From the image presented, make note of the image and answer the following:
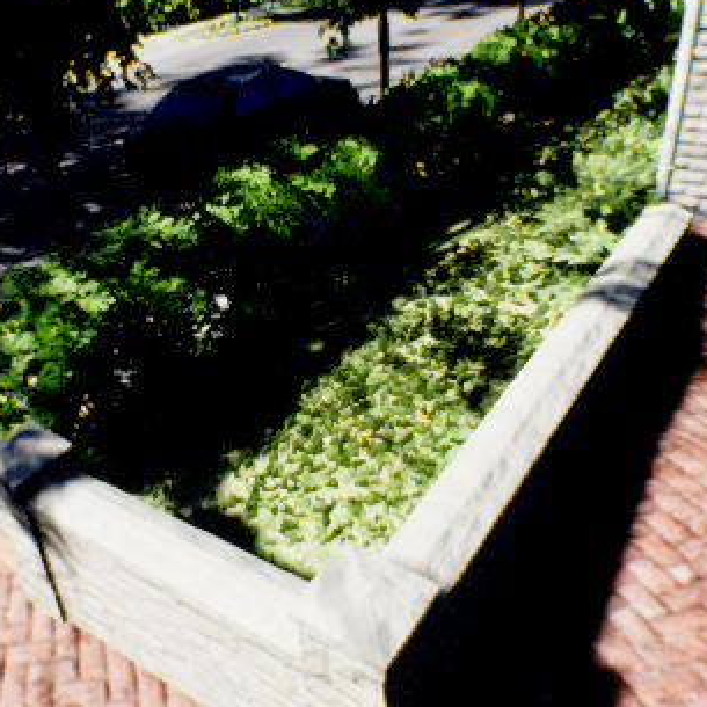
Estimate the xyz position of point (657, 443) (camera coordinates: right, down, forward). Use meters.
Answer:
(1.92, 0.56, 5.20)

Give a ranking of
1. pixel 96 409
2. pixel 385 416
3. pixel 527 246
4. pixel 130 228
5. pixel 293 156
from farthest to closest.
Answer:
pixel 293 156
pixel 527 246
pixel 130 228
pixel 385 416
pixel 96 409

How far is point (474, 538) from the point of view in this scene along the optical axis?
3.68 metres

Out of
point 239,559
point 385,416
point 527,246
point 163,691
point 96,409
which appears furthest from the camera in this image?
point 527,246

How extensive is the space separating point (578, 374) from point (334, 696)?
2444 mm

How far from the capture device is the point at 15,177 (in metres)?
13.1

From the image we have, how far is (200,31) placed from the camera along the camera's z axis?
24600 mm

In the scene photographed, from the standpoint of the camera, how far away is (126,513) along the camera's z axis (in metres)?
4.08

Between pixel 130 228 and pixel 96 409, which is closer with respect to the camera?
pixel 96 409

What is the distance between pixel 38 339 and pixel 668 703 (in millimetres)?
4233

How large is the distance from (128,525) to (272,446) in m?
2.21

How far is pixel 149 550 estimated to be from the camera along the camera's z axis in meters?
3.87

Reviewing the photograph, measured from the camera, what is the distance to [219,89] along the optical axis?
449 inches

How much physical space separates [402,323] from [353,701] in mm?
4551

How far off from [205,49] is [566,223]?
1854 cm

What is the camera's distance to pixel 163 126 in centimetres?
1121

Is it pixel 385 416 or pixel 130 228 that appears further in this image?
pixel 130 228

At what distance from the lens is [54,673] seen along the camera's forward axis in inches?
181

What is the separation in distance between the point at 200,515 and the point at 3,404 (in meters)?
1.94

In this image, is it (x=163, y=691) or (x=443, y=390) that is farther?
(x=443, y=390)

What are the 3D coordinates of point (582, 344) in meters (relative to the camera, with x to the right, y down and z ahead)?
(1.41, -0.08, 4.95)

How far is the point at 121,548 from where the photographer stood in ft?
12.9

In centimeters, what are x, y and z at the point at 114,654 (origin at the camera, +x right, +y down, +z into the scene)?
(-154, 189, 468)
